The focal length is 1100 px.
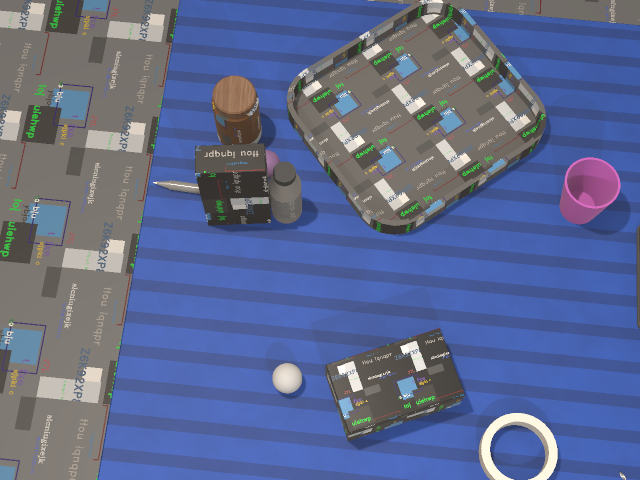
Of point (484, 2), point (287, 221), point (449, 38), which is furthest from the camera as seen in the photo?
point (484, 2)

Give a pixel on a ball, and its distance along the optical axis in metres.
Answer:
(287, 378), 1.439 metres

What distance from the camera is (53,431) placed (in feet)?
7.301

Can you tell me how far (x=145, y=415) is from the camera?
1461 mm

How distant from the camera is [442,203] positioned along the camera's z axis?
152.9 centimetres

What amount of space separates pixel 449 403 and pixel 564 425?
16.1 cm

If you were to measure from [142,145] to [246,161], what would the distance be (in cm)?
110.4

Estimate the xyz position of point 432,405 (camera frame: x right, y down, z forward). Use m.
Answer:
(0.144, 0.211, 1.407)

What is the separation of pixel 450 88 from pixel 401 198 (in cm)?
19.2

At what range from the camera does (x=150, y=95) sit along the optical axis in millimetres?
2490

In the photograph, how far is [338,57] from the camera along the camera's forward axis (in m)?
1.618

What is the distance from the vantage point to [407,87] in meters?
1.629

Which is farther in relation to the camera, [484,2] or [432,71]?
[484,2]

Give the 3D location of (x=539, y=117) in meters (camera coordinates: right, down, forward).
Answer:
(0.316, -0.176, 1.586)

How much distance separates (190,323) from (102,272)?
887 millimetres

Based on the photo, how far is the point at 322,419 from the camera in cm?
146.0

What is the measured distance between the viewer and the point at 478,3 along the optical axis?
2.577 metres
